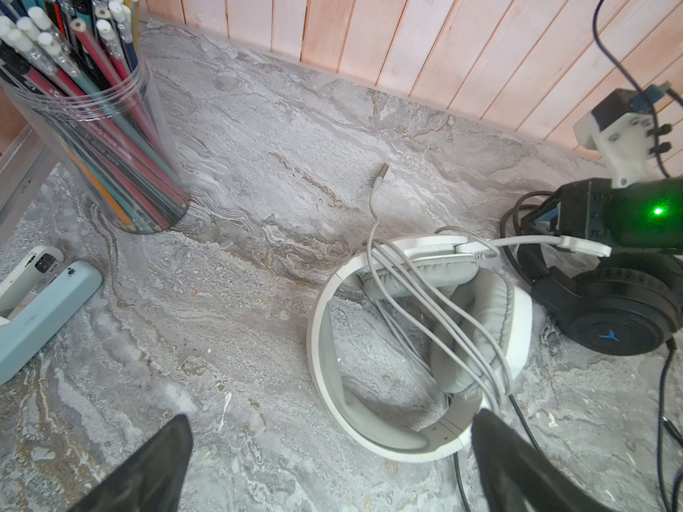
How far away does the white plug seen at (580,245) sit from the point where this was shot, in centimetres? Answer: 27.2 cm
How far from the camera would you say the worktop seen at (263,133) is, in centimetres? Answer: 38.6 cm
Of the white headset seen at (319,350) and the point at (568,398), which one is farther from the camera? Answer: The point at (568,398)
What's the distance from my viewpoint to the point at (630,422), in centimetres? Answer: 35.4 cm
